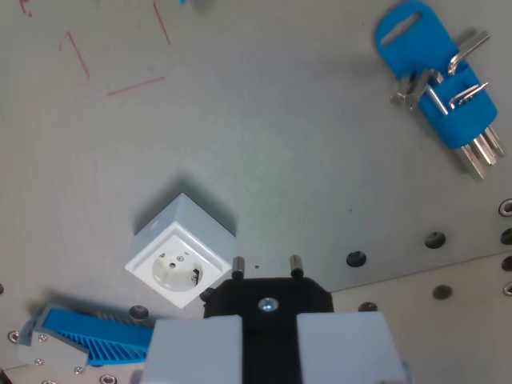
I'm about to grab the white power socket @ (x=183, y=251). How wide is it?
That'd be about 73 millimetres.
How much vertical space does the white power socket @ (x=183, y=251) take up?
It's 50 millimetres tall.
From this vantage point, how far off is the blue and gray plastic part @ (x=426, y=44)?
About 344 millimetres.
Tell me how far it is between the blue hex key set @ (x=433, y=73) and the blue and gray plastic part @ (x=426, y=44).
Around 21 millimetres.
